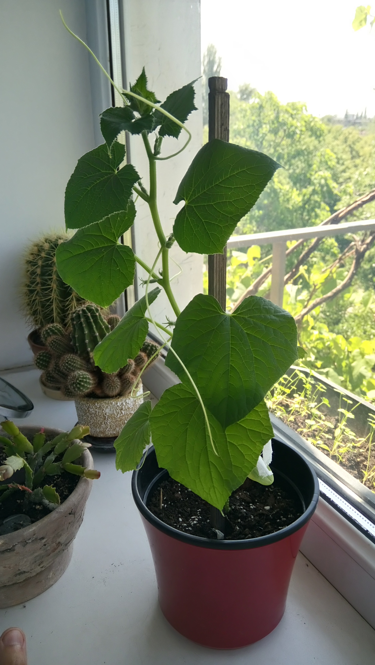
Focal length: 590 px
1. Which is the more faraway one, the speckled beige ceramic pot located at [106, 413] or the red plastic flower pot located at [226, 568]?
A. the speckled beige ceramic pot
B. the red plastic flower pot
A
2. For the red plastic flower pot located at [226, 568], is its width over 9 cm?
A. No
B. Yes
B
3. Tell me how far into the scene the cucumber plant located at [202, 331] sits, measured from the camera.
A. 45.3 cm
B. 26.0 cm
A
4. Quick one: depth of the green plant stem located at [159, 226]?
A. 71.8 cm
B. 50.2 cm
B
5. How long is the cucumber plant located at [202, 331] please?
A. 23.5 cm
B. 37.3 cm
B
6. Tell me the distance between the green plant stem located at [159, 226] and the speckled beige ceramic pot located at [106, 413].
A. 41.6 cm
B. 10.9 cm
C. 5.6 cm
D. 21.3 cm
A
